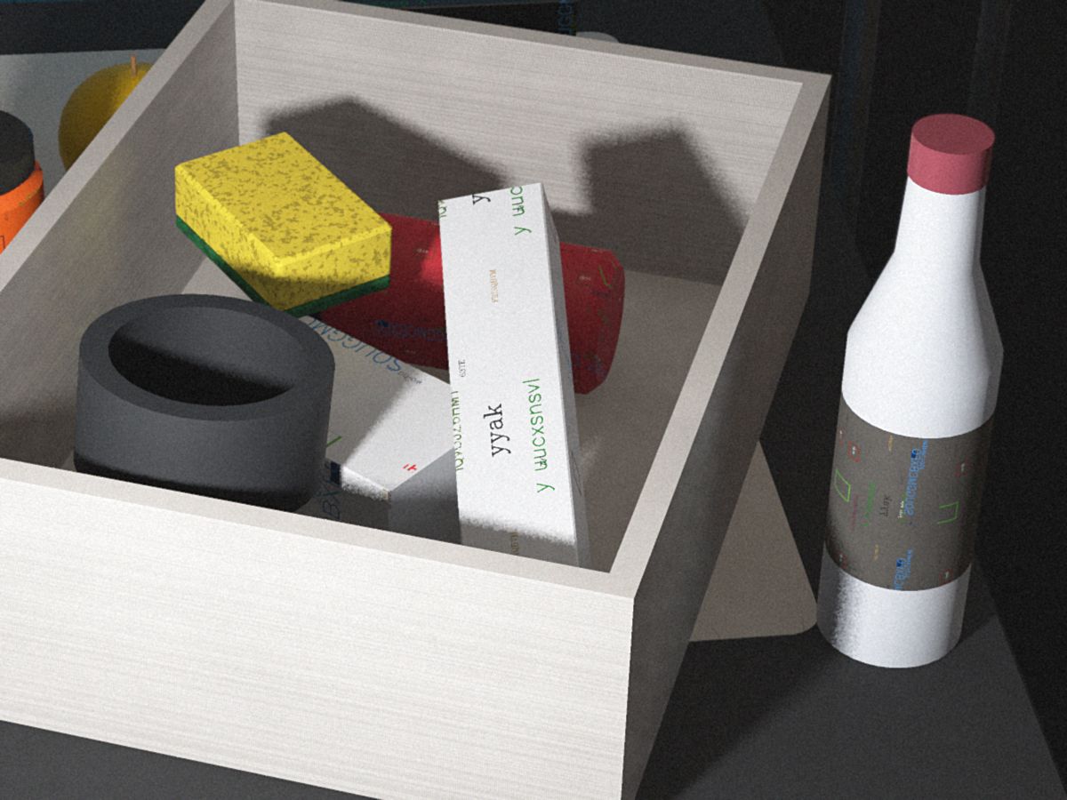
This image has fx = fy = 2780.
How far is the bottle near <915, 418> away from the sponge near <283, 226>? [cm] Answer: About 29.2 centimeters.
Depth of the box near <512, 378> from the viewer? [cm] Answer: Estimated at 109.1 centimeters.
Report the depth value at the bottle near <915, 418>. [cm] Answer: 105.6 centimeters.
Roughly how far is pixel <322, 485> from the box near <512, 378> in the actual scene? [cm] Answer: About 9.0 centimeters.
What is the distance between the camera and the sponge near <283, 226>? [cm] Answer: 118.0 centimeters.
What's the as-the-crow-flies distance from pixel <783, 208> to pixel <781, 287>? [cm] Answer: 5.2 centimeters or so.
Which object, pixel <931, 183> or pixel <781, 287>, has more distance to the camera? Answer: Pixel <781, 287> lies farther out.
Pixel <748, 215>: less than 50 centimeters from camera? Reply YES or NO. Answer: NO
